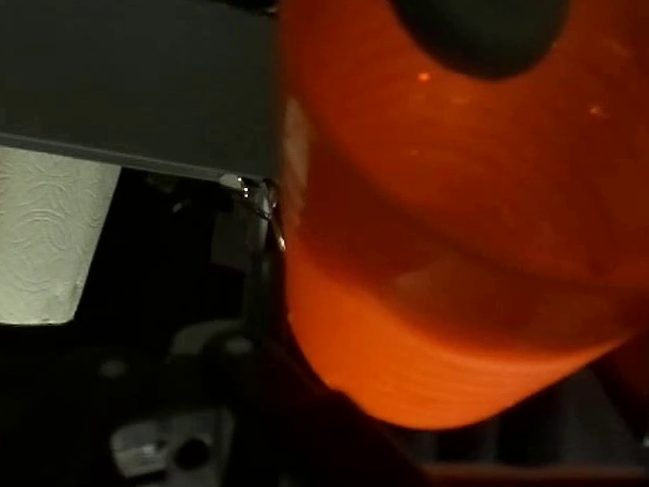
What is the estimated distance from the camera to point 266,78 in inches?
18.05

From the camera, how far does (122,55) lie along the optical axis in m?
0.40

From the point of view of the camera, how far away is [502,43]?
10.1cm

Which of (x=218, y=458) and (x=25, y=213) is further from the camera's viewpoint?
(x=25, y=213)

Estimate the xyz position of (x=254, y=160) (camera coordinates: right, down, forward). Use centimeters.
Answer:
(-4.1, -4.9, 45.5)

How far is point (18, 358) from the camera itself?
51.44 inches

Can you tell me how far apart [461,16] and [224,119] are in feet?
1.16

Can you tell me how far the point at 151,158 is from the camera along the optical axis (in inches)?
16.45

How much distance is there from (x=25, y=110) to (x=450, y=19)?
0.32 m

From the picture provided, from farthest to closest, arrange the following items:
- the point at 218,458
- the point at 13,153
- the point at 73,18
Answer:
the point at 13,153
the point at 73,18
the point at 218,458

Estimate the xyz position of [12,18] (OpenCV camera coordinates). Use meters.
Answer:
(-0.152, -0.109, 0.369)

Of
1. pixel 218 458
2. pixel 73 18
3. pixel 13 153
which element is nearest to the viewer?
pixel 218 458

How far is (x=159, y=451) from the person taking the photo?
117mm

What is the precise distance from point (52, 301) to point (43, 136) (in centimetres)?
22.0

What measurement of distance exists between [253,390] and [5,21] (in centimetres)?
32.7

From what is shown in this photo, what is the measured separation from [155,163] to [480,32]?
0.36m

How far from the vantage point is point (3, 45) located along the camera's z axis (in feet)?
1.21

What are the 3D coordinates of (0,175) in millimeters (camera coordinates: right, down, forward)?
(-225, -47, 531)

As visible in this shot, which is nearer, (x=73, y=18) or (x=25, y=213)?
(x=73, y=18)

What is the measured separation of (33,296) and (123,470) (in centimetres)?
47.7

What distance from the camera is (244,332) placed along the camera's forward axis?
12.5 cm

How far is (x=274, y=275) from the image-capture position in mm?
155
